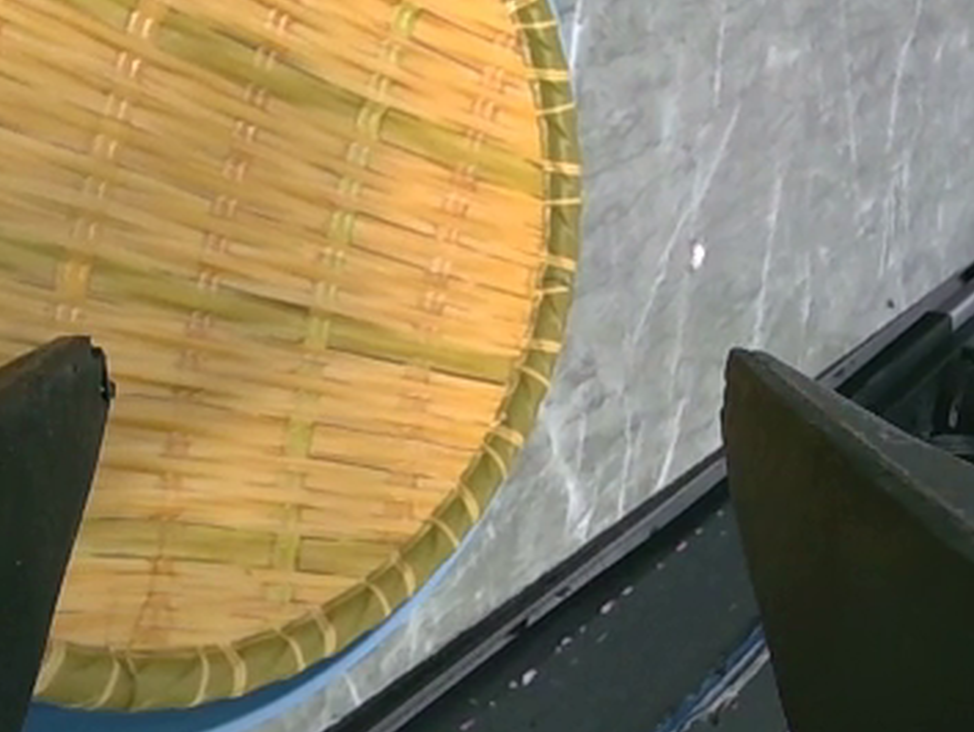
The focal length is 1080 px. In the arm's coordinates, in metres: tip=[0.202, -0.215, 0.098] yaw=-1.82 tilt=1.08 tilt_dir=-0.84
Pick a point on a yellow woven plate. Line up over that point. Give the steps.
Yellow woven plate: at (136, 34)
Spot straight below the gripper: (157, 320)
Gap right in the image ≈ -0.005 m
Gap up in the image ≈ 0.051 m
Image right, in the arm's axes = (cos(yaw), sin(yaw)) = (cos(-1.82), sin(-1.82)) = (-0.247, -0.969)
Image up, in the arm's axes = (-sin(yaw), cos(yaw)) = (0.969, -0.247)
Move = gap right × image right + gap up × image up = -0.005 × (-0.247, -0.969) + 0.051 × (0.969, -0.247) = (0.051, -0.008) m
Goal = tip + move = (0.202, -0.215) + (0.051, -0.008) = (0.253, -0.223) m
Length of the move = √(0.051² + (-0.008)²) = 0.052 m
Lined up already (within 0.02 m)? 0.052 ≥ 0.02, so no
